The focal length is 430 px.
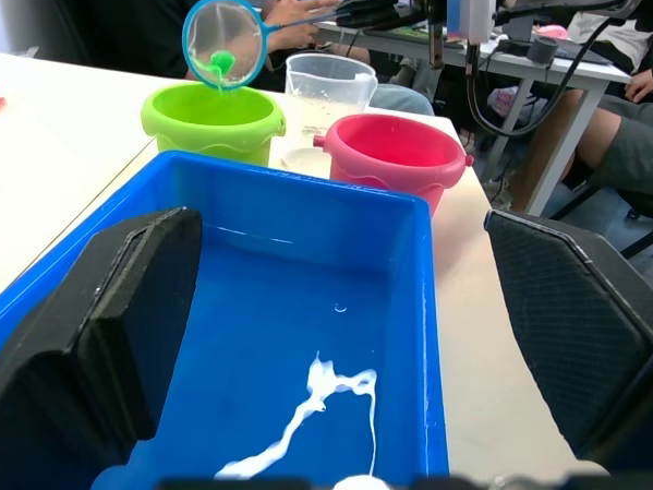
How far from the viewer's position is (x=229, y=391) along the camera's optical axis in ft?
0.751

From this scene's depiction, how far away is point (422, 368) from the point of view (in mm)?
184

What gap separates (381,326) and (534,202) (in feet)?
3.774

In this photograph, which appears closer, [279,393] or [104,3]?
[279,393]

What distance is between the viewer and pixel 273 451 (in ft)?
0.676

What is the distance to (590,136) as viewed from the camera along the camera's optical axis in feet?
3.978

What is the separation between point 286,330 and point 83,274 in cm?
21.1

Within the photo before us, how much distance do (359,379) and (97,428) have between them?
0.195 m

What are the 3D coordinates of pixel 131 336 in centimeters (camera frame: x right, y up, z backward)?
(-2.7, -1.3, -5.9)

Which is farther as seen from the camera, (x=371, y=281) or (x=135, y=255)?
(x=371, y=281)

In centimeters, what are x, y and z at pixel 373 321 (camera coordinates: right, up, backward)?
(3.1, -5.0, -28.2)

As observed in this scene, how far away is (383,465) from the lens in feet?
0.657

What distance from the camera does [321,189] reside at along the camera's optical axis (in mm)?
296

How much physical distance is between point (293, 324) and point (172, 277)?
7.91 inches

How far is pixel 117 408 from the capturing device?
0.062 meters

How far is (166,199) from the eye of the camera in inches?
11.86

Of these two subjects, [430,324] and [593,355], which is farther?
[430,324]
